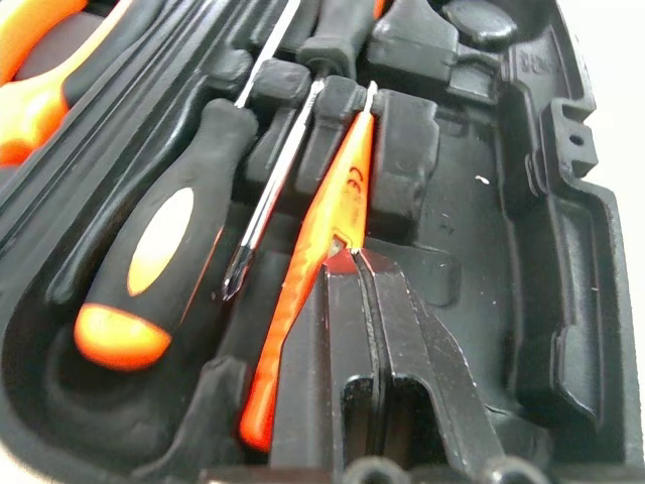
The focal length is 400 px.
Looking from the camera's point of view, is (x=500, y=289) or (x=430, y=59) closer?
(x=500, y=289)

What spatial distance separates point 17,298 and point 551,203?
0.468 feet

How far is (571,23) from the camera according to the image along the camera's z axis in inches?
6.70

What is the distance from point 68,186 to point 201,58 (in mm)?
63

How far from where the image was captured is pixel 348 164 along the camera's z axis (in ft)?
0.378

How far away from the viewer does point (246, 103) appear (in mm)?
131

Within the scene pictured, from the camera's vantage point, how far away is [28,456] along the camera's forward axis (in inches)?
2.73

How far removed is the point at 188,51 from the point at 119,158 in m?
0.048

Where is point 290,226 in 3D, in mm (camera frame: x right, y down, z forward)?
(-9, -5, 119)

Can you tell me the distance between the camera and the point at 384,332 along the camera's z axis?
0.062 metres

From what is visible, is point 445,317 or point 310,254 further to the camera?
point 445,317

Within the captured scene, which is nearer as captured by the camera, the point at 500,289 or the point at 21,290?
the point at 21,290

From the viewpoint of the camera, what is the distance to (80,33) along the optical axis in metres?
0.140

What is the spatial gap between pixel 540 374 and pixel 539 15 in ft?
0.544

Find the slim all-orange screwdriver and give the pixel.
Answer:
[300,273]

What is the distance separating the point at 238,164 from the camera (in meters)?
0.117

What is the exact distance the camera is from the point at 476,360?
111mm

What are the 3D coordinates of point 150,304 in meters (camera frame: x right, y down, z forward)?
(-0.038, 0.013, 0.088)
